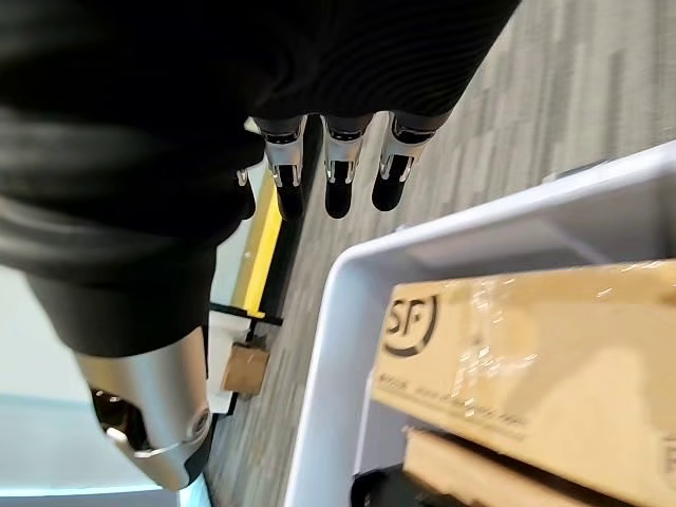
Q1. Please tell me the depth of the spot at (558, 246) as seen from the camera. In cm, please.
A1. approximately 23.0 cm

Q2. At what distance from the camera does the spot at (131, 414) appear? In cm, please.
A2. approximately 7.9 cm

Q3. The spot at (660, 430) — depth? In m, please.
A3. approximately 0.153 m

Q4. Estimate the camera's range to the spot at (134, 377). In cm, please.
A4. approximately 7.2 cm

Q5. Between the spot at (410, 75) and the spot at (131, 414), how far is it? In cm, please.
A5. approximately 10.4 cm

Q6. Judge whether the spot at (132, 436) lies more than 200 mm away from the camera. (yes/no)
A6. no

